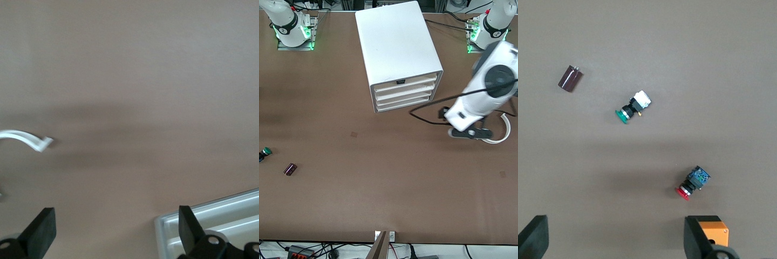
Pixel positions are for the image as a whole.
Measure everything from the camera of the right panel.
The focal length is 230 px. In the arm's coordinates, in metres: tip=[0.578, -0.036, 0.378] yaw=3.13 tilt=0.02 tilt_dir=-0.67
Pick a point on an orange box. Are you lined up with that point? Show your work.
Orange box: pixel (710, 226)
Spot straight below the gripper: (629, 146)
Offset right in the image ~ 0.180 m
Offset up in the image ~ -0.180 m
Image right, in the arm's axes = (cos(yaw), sin(yaw)) = (cos(3.13), sin(3.13)) = (-1.000, 0.012)
Image up, in the arm's axes = (-sin(yaw), cos(yaw)) = (-0.012, -1.000)
Move = offset right * image right + offset up * image up = 0.180 * (-1.000, 0.012) + (-0.180) * (-0.012, -1.000) = (-0.178, 0.182) m
Goal = tip + move = (0.578, -0.036) + (-0.178, 0.182) = (0.400, 0.146) m
Distance to move = sqrt((-0.178)**2 + 0.182**2) = 0.255 m
Lined up (within 0.02 m)? 0.255 >= 0.02, so no
